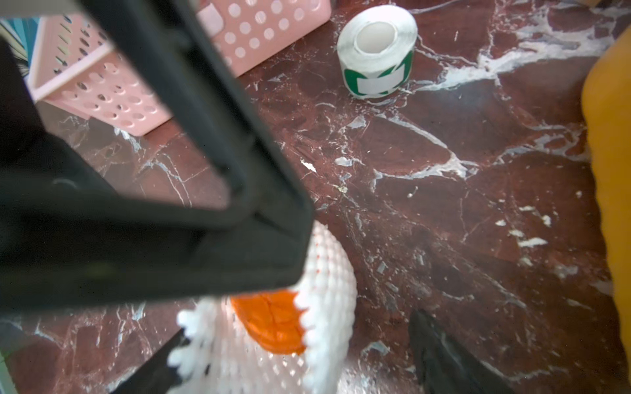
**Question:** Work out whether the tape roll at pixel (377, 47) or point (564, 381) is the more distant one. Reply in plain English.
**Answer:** For the tape roll at pixel (377, 47) versus point (564, 381), the deeper object is the tape roll at pixel (377, 47).

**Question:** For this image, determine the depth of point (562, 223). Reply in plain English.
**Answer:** The estimated depth of point (562, 223) from the camera is 12.2 centimeters.

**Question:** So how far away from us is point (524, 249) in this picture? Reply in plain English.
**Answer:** The distance between the lens and point (524, 249) is 12.4 centimeters.

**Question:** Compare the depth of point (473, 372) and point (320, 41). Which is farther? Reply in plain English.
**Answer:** For point (473, 372) versus point (320, 41), the deeper object is point (320, 41).

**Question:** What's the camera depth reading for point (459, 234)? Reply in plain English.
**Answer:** Point (459, 234) appears at a camera distance of 13.5 centimeters.

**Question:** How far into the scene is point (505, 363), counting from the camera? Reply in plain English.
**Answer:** The estimated depth of point (505, 363) from the camera is 11.4 centimeters.

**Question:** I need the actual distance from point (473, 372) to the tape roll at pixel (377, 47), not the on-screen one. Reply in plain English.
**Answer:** Measured point to point, point (473, 372) and the tape roll at pixel (377, 47) are 17.4 centimeters apart.

